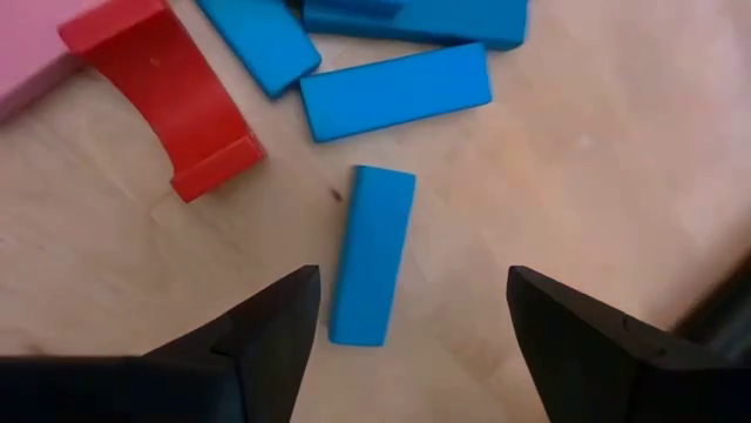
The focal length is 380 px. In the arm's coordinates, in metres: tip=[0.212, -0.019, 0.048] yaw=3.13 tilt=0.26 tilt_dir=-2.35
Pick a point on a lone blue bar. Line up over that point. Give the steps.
Lone blue bar: pixel (371, 254)
Going straight down, the gripper lands at: (382, 238)
Error right in the image ≈ -0.004 m
Error up in the image ≈ -0.006 m
Image right, in the arm's axes = (cos(yaw), sin(yaw)) = (cos(3.13), sin(3.13)) = (-1.000, 0.012)
Image up, in the arm's axes = (-sin(yaw), cos(yaw)) = (-0.012, -1.000)
Move = error right × image right + error up × image up = -0.004 × (-1.000, 0.012) + (-0.006) × (-0.012, -1.000) = (0.004, 0.006) m
Target = tip + move = (0.212, -0.019) + (0.004, 0.006) = (0.216, -0.013) m
Length of the move = √(0.004² + 0.006²) = 0.007 m
Lined up to begin with (within 0.02 m)? 0.007 < 0.02, so yes
